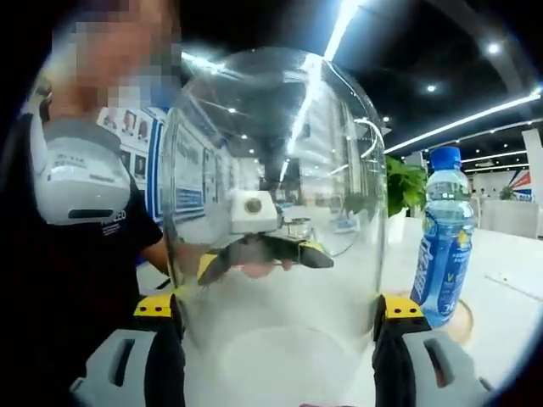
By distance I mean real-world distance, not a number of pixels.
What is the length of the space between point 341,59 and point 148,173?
2828 millimetres

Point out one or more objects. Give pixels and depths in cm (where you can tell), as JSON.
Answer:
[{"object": "bottle", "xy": [445, 246]}, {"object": "white table", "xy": [509, 305]}, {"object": "green plant", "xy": [405, 188], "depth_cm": 45.0}, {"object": "dark shirt", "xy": [77, 271]}]

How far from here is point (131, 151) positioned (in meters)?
1.16

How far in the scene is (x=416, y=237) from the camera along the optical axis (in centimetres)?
59.0

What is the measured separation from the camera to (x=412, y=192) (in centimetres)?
43.9

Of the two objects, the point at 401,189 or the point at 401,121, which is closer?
the point at 401,189

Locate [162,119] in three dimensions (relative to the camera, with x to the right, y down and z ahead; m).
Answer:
(-1.380, -1.058, 1.615)

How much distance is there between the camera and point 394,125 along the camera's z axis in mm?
3013

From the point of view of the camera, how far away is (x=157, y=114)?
149.3cm

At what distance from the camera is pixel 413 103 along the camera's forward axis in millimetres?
2162

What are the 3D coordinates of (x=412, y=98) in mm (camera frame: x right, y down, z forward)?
(2368, -1929, 2047)

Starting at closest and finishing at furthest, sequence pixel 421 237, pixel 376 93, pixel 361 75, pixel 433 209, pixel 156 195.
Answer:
1. pixel 433 209
2. pixel 421 237
3. pixel 156 195
4. pixel 361 75
5. pixel 376 93

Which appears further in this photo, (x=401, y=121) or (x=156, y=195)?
(x=401, y=121)

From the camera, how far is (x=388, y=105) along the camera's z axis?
8.198 ft

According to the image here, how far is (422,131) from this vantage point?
2.85 metres

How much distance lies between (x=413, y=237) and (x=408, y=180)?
317 mm

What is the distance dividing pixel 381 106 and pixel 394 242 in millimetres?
3260

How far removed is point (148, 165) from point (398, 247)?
6.839ft
